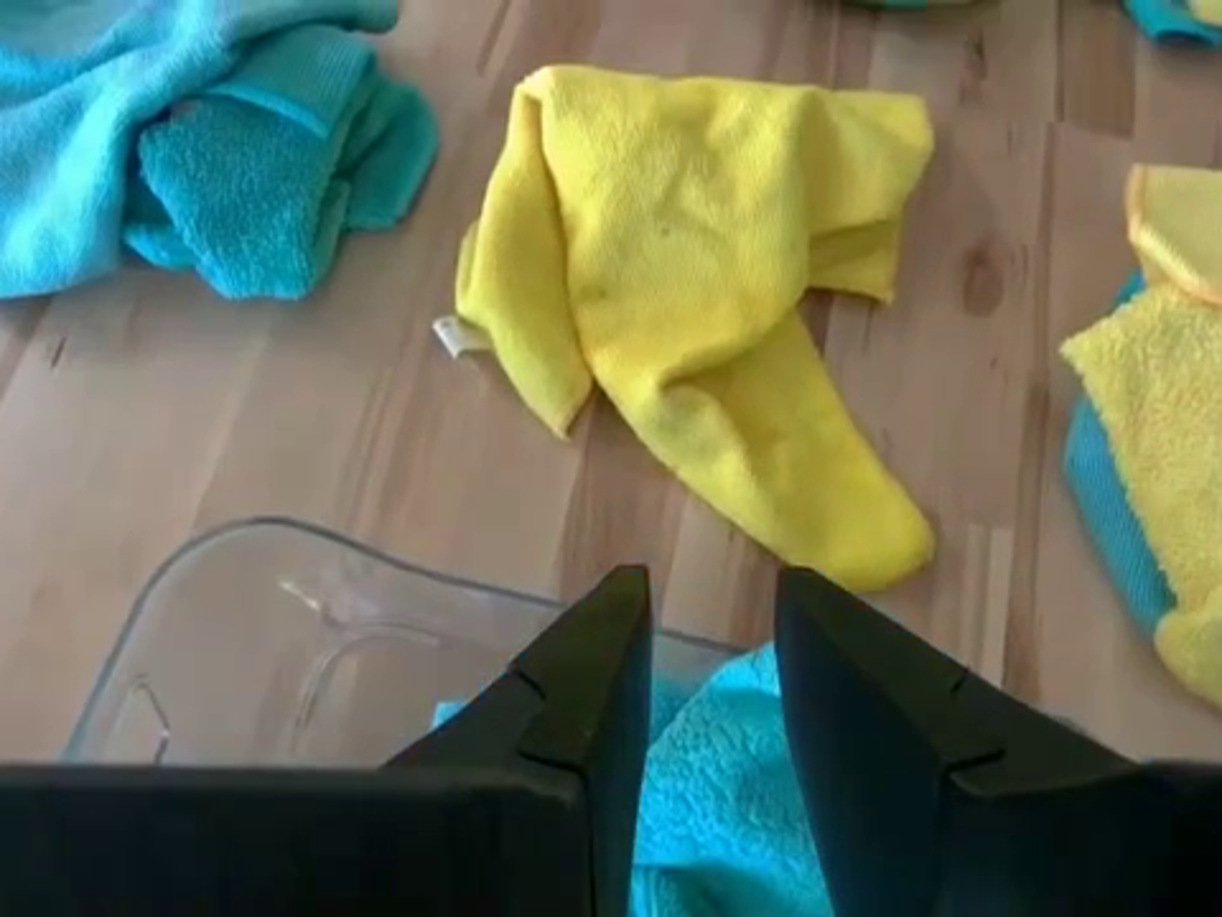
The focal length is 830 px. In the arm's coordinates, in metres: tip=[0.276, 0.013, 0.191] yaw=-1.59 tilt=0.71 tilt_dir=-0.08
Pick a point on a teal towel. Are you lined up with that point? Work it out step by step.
Teal towel: pixel (703, 762)
Where the gripper would land if lowered vertically: (646, 715)
Offset right in the picture ≈ 0.013 m
Offset up in the picture ≈ -0.017 m
Picture right, in the arm's axes = (cos(yaw), sin(yaw)) = (cos(-1.59), sin(-1.59)) = (-0.019, -1.000)
Picture up, in the arm's axes = (-sin(yaw), cos(yaw)) = (1.000, -0.019)
Move = offset right × picture right + offset up × picture up = 0.013 × (-0.019, -1.000) + (-0.017) × (1.000, -0.019) = (-0.017, -0.013) m
New position = tip + move = (0.276, 0.013) + (-0.017, -0.013) = (0.259, 0.000) m
Length of the move = √((-0.017)² + (-0.013)²) = 0.021 m
Lined up (within 0.02 m)? 0.021 ≥ 0.02, so no
